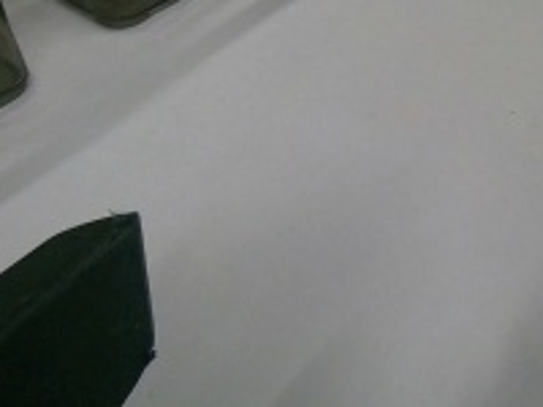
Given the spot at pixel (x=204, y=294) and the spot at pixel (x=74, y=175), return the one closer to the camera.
spot at pixel (x=204, y=294)
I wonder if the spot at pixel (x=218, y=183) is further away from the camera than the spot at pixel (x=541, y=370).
Yes.
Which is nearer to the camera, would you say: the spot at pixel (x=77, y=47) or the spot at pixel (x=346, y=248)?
spot at pixel (x=346, y=248)
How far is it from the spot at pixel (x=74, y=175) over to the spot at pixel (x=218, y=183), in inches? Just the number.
1.5
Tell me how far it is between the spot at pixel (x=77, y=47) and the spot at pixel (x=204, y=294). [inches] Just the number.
4.2
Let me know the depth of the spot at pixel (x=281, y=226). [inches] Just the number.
6.4
